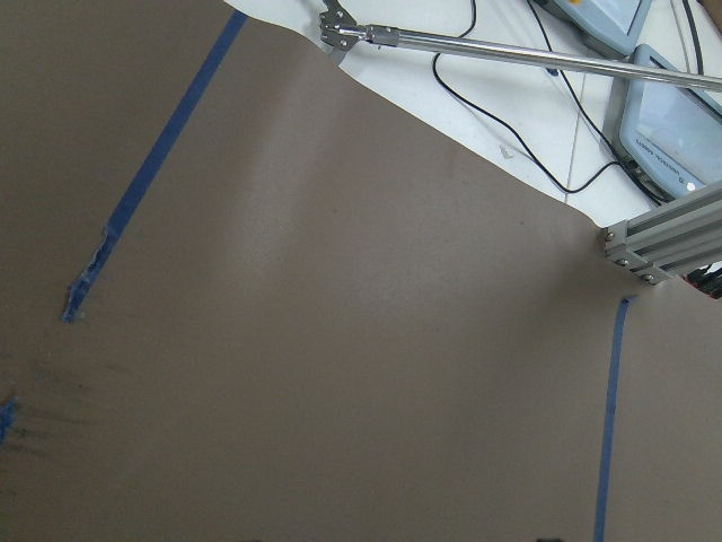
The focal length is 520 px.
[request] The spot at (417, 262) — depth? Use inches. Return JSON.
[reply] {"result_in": 15.6}
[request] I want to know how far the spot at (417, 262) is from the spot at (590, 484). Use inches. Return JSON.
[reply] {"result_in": 8.6}
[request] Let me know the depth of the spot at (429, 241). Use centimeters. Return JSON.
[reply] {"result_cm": 40.8}
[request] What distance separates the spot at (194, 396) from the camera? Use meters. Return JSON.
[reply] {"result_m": 0.305}
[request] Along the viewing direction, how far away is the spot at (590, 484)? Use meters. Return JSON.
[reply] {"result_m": 0.406}
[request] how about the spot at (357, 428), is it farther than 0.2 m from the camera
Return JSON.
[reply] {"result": true}
